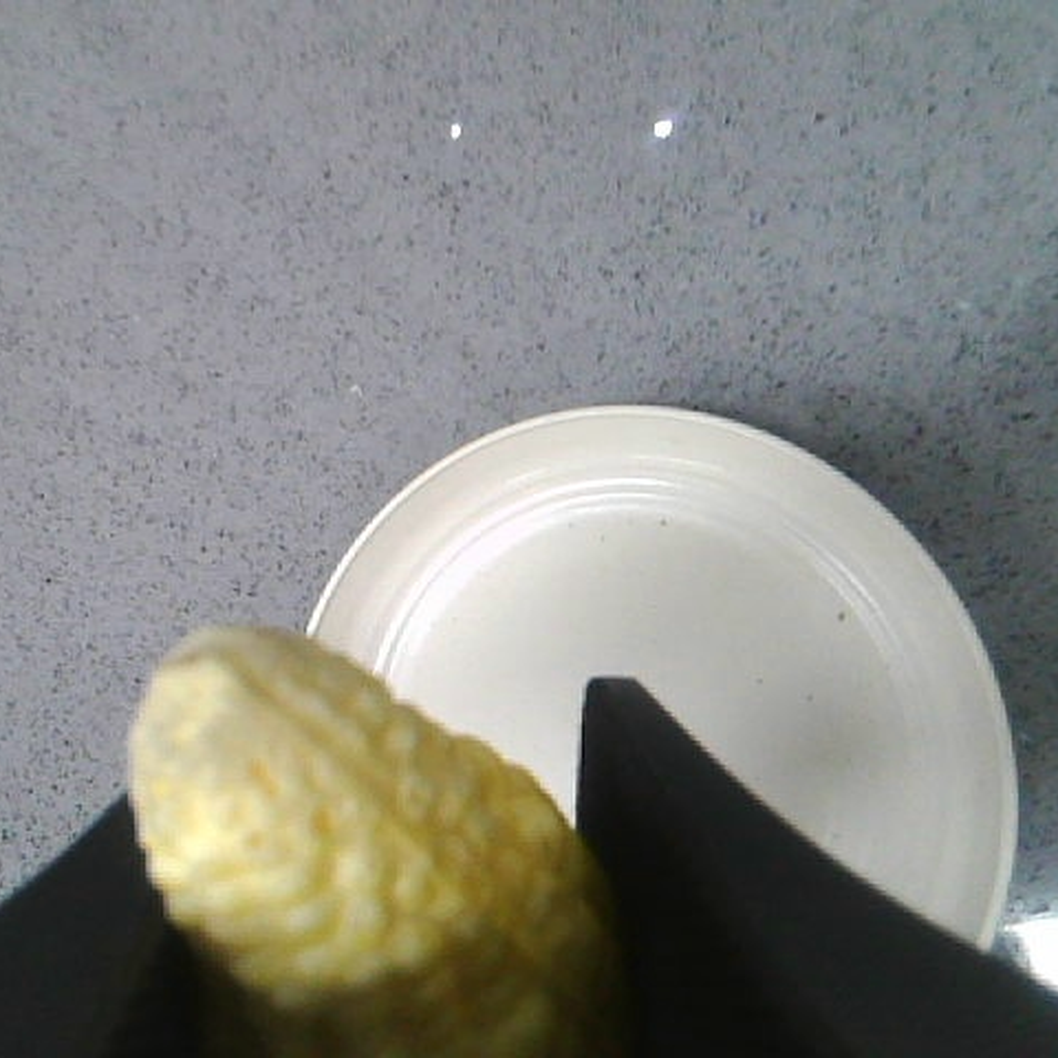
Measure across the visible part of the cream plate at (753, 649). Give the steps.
Real size ≈ 18.1 cm
Endpoints: (369, 526), (1009, 731)
Apparent size = √((1009 - 369)² + (731 - 526)²) = 672 px
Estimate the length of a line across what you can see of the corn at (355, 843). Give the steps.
Real size ≈ 3.9 cm
Endpoints: (139, 843), (580, 843)
Apparent size = 580 - 139 = 441 px
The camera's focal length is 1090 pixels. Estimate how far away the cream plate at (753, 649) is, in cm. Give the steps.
Distance from the camera = focal length · real size / apparent size = 1090 · 18.1 / 672 = 29.4 cm
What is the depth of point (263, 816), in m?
0.08
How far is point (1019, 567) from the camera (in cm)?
29.7
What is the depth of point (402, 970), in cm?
8.1
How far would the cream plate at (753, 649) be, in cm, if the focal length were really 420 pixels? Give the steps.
Distance from the camera = focal length · real size / apparent size = 420 · 18.1 / 672 = 11.3 cm
